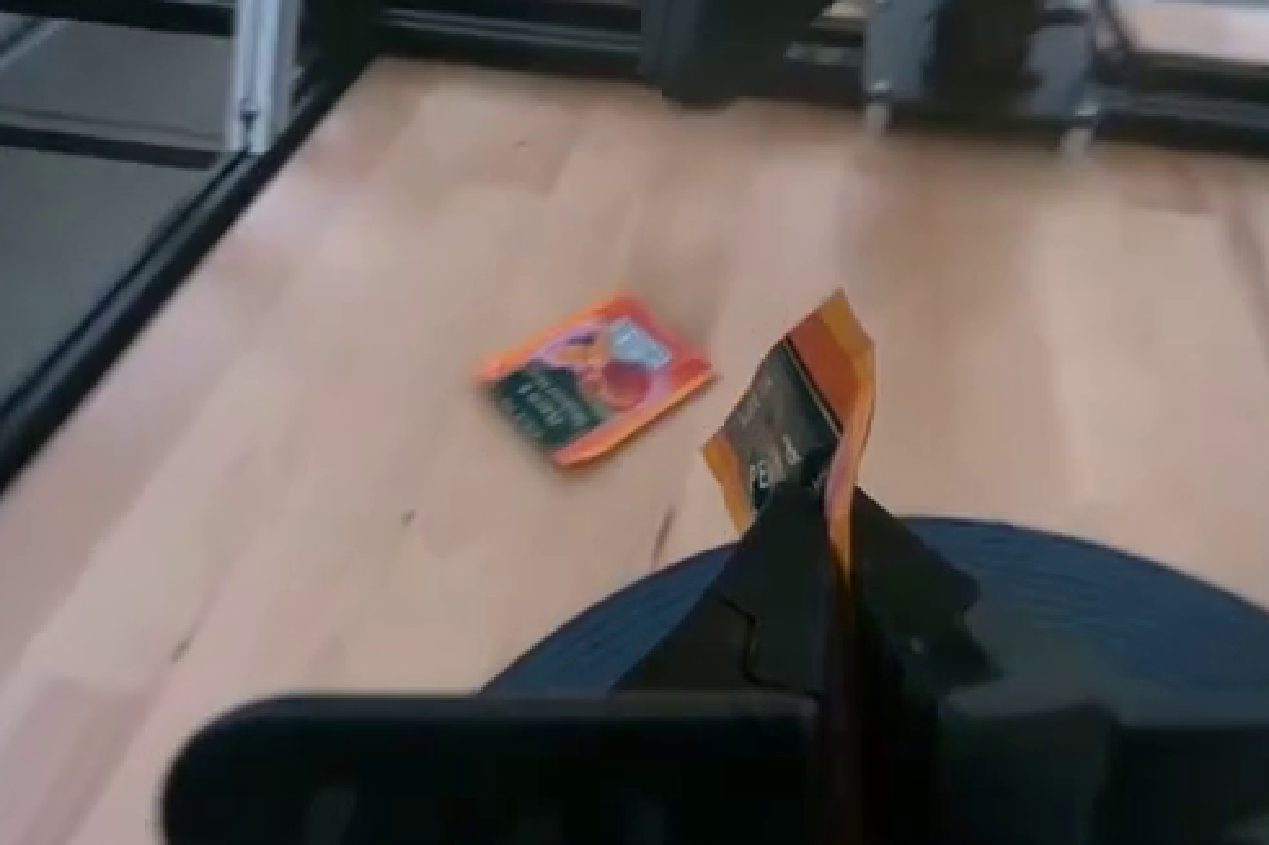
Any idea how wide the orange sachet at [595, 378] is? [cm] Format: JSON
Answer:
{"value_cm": 7.4}
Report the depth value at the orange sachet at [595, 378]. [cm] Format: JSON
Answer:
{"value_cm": 32.8}
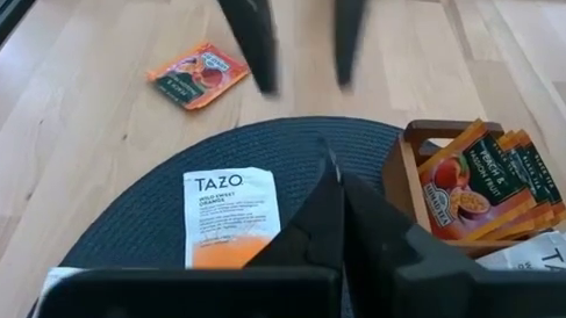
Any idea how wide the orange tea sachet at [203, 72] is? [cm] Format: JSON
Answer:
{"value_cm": 7.2}
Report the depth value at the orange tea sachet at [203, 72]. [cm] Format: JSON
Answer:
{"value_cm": 35.3}
